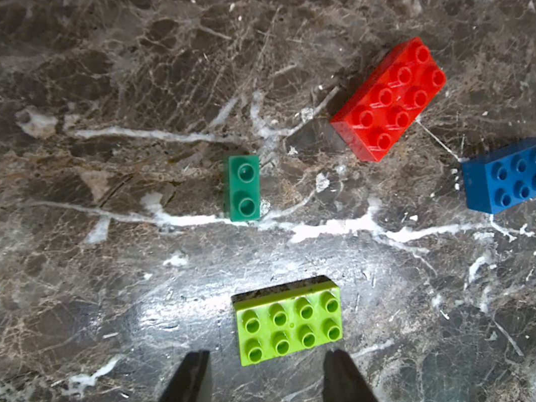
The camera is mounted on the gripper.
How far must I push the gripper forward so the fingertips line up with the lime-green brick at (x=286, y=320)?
About 0.07 meters, forward only.
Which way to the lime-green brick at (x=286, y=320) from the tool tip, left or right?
Should be right.
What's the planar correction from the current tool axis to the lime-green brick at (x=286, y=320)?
It's 0.01 meters to the right and 0.07 meters down in the gripper's frame.
